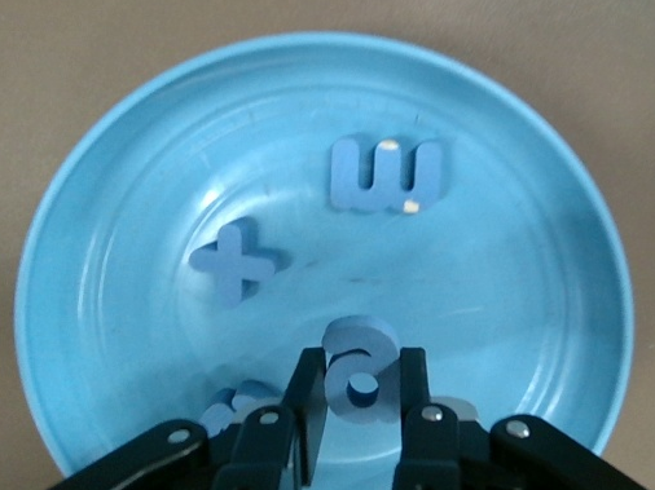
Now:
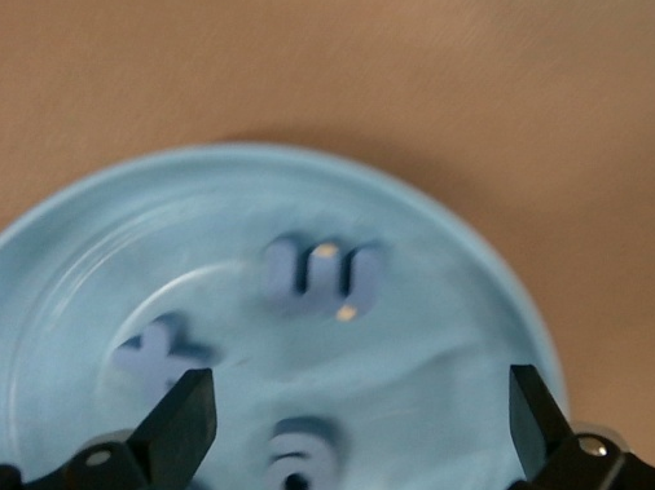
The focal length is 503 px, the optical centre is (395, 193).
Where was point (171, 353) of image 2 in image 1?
[245, 254]
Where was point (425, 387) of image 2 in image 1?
[487, 282]
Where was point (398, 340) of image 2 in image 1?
[459, 236]
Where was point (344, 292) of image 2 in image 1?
[408, 187]
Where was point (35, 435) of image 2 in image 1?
[123, 335]
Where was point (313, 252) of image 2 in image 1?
[378, 149]
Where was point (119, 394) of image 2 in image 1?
[197, 298]
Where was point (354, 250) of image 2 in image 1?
[415, 146]
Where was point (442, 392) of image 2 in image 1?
[503, 287]
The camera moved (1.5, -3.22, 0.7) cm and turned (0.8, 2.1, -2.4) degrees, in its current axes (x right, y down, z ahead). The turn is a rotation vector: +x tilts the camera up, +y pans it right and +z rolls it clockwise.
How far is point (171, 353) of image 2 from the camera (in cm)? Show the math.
In image 1: (245, 254)
Lens distortion: small
Corrected for the turn = (245, 254) rotated by (-0.8, -2.1, 2.4) degrees = (222, 255)
Parallax in y = 255 - 353 = -98 px
Pixels from centre = 255 - 193 = 62 px
Depth = (focal length × move down - pixels from centre × move ahead) / parallax = (503 × (-3.22) - 62 × 0.7) / (-98) = (-1619.66 - 43.4) / (-98) = -1663.06 / (-98) = 17.0 cm
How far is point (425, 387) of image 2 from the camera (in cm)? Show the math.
In image 1: (487, 282)
Lens distortion: small
Corrected for the turn = (487, 282) rotated by (-0.8, -2.1, 2.4) degrees = (464, 292)
Parallax in y = 292 - 387 = -95 px
Pixels from centre = 292 - 193 = 99 px
Depth = (focal length × move down - pixels from centre × move ahead) / parallax = (503 × (-3.22) - 99 × 0.7) / (-95) = (-1619.66 - 69.3) / (-95) = -1688.96 / (-95) = 17.8 cm
